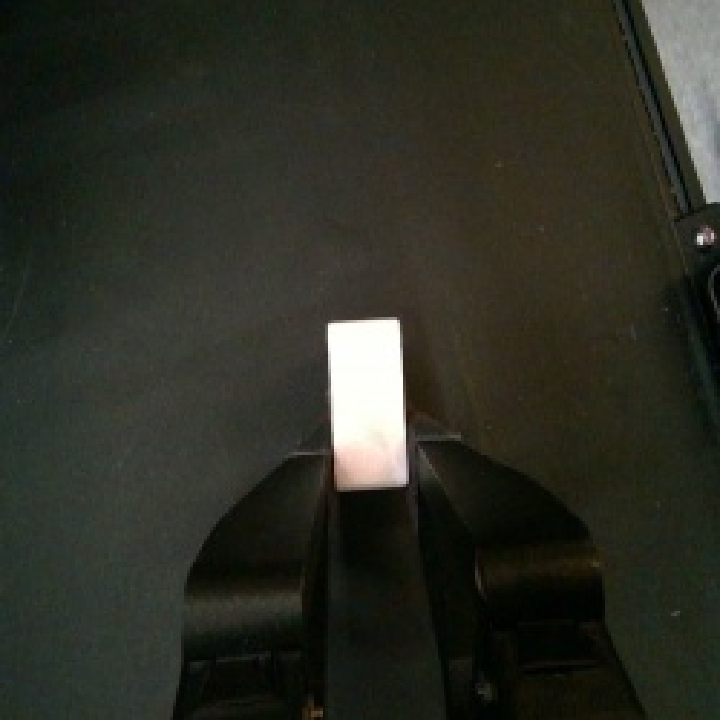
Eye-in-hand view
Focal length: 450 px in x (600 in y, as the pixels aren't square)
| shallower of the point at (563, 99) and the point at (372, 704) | The point at (372, 704). |
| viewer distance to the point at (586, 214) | 185 millimetres. |
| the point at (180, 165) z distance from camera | 175 millimetres. |
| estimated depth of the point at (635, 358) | 182 millimetres. |
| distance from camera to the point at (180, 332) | 170 millimetres. |
